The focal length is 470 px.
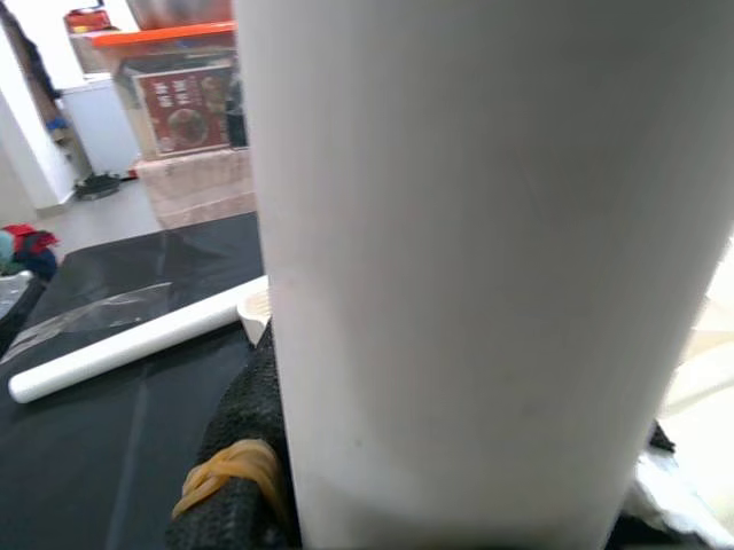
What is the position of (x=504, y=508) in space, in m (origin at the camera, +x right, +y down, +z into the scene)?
(0.018, 0.032, 0.063)

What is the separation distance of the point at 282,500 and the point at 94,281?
635 mm

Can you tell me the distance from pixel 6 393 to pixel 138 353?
0.405 feet

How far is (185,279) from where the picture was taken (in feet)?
1.872

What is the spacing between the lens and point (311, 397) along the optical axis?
2.49 inches

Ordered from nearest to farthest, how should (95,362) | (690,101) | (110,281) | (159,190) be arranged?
(690,101), (95,362), (110,281), (159,190)

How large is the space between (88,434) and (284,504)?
0.383 meters

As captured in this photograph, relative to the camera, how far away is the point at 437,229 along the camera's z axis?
0.161 ft

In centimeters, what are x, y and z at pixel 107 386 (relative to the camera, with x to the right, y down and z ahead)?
(-23.8, 10.5, 41.9)

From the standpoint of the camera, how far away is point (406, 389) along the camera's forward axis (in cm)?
5.7

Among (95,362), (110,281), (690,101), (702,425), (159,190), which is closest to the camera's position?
(690,101)

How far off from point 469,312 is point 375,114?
23 mm

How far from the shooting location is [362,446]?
0.061 metres

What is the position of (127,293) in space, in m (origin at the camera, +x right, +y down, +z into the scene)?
(-0.291, 0.027, 0.554)

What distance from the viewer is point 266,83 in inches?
2.05

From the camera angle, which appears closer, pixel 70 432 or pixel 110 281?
pixel 70 432

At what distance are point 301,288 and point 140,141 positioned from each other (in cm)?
130.4

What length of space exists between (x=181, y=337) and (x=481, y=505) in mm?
427

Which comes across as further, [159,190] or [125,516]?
[159,190]

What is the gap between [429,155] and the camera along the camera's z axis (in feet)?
0.153

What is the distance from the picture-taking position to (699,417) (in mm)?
311

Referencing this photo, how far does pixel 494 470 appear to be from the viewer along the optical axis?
0.196 ft
